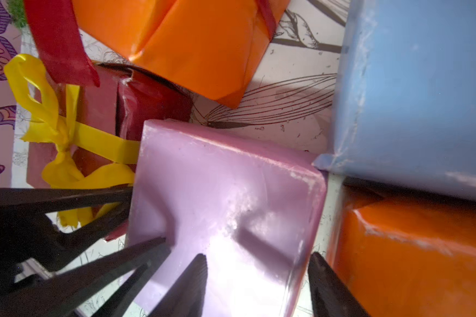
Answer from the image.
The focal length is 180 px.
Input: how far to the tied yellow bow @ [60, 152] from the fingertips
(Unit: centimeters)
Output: 18.7 cm
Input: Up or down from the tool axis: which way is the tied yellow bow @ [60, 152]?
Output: up
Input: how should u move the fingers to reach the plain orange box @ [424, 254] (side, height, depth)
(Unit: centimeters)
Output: right: 7.0 cm; up: 2.1 cm; back: 1.0 cm
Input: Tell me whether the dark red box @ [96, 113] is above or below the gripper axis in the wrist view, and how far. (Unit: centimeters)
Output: up: 5.1 cm
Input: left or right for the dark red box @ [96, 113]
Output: left
